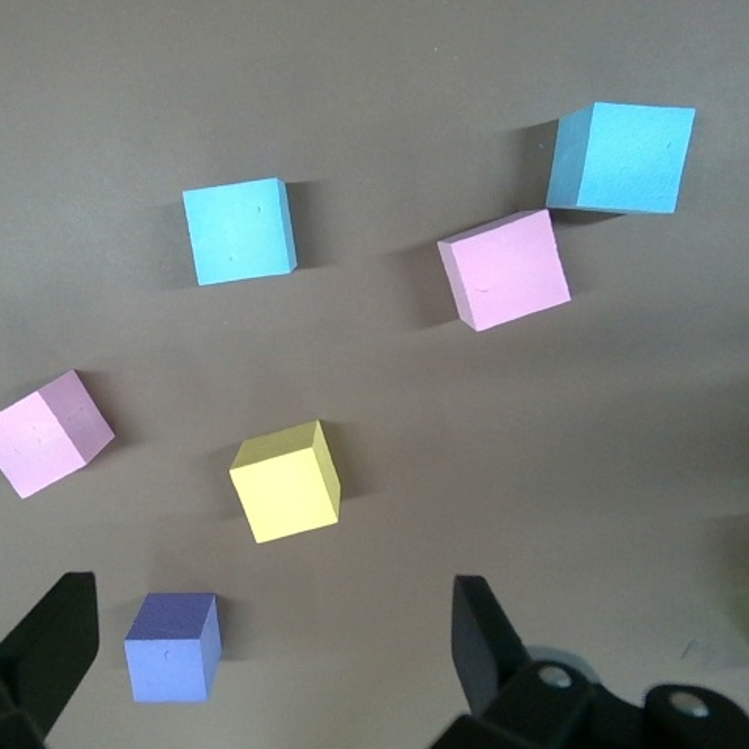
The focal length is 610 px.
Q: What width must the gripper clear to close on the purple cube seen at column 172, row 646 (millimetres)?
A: The purple cube seen at column 172, row 646: about 80 millimetres.
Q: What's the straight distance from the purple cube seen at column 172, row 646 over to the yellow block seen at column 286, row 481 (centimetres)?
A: They're about 17.0 centimetres apart.
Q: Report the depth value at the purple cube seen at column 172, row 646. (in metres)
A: Close to 0.468 metres.
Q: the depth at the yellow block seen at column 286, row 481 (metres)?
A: It's about 0.424 metres away.
